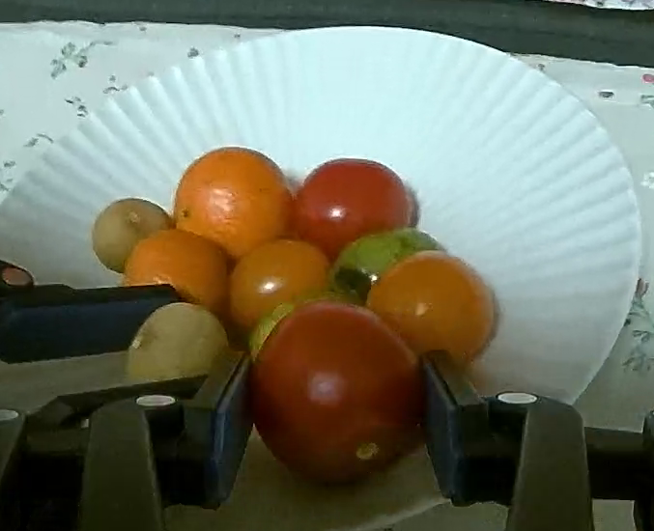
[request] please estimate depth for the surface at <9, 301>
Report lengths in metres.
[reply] 0.155 metres
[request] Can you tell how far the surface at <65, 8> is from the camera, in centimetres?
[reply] 40.2 centimetres
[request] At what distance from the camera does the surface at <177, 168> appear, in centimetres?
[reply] 26.8 centimetres
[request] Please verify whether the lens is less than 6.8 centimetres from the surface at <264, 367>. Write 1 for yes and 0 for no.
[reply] 0
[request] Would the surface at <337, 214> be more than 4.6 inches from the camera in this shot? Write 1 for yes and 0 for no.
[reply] 1
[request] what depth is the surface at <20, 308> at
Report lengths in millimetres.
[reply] 156 millimetres
